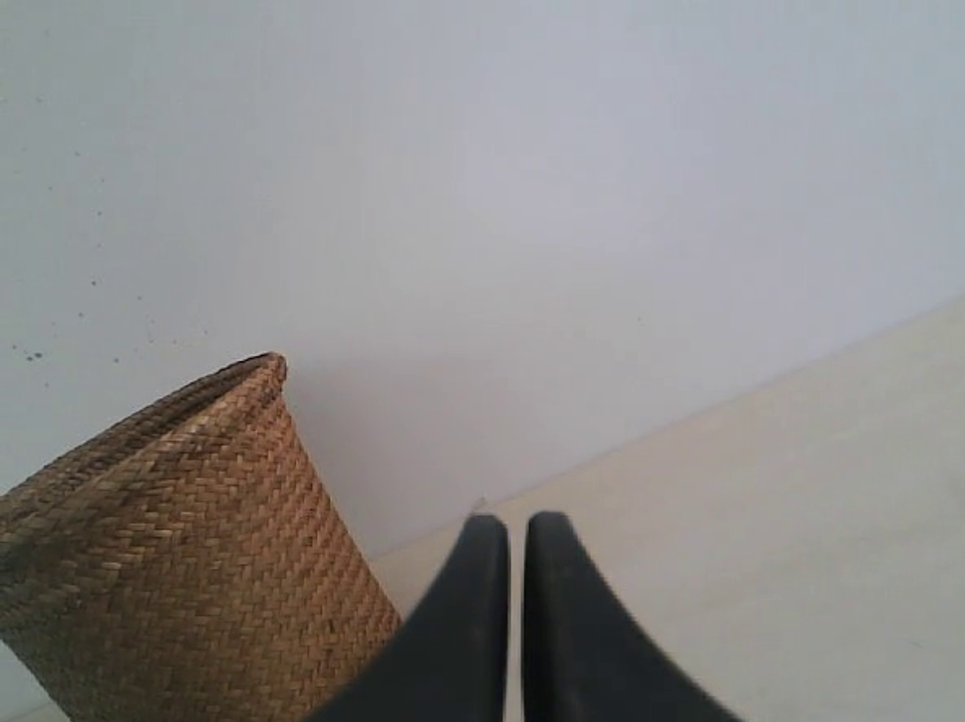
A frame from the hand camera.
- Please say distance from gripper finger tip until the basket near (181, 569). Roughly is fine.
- 418 millimeters
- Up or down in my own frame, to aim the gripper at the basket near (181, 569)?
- down
